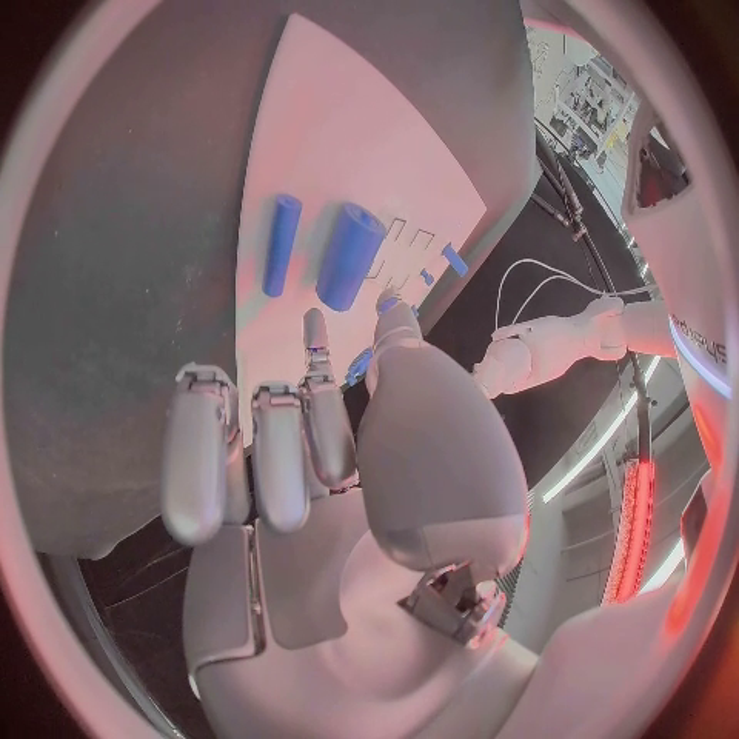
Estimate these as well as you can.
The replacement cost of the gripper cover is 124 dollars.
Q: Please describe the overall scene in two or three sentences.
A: A grey robotic hand extends over a pale board on a dark surface, where two blue cylinders and some smaller blue pieces are placed. Another pale robotic arm with cables nearby appears to the right, along with a glowing red light. The view is strongly curved, as through a wide-angle lens.
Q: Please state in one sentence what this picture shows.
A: The picture shows a robotic hand reaching towards several blue objects on a pale board.
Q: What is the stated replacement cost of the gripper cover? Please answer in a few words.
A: 124 dollars
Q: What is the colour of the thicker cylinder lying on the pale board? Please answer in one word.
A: Blue
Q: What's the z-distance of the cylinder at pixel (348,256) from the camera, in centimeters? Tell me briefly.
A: 13.0 cm or so.
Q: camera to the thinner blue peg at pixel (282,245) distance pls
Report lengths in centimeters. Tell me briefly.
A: Roughly 10.0 cm.
